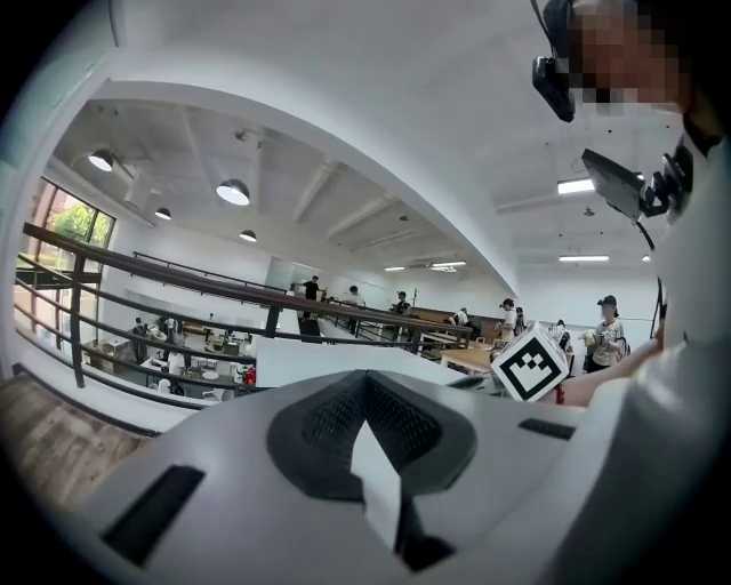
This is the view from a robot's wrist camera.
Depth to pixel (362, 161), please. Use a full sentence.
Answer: The distance between the lens and pixel (362, 161) is 1.162 metres.
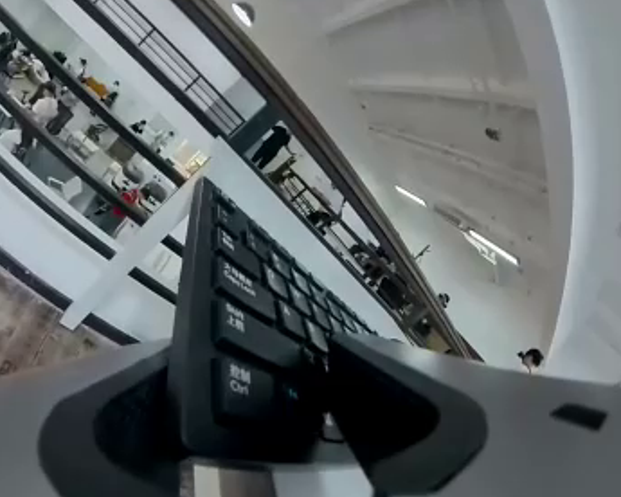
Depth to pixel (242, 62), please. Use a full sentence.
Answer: The distance between the lens and pixel (242, 62) is 0.572 metres.
